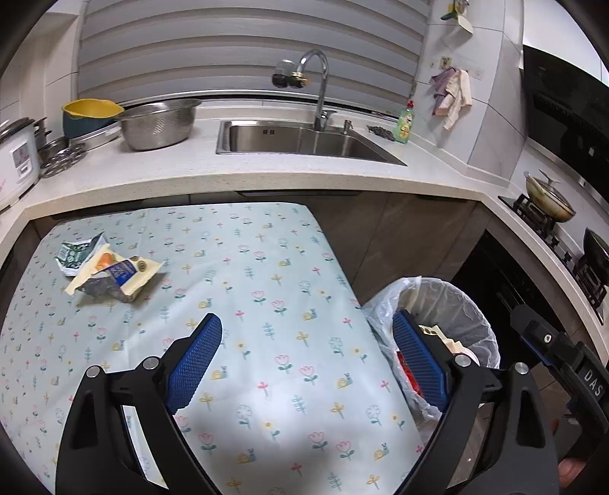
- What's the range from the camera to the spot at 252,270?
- Roughly 13.3 inches.
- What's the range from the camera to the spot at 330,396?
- Roughly 8.4 inches.
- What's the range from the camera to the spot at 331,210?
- Roughly 23.0 inches.
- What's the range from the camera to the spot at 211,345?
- Roughly 3.9 inches.
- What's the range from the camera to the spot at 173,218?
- Roughly 15.9 inches.
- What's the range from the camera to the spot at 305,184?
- Roughly 19.7 inches.
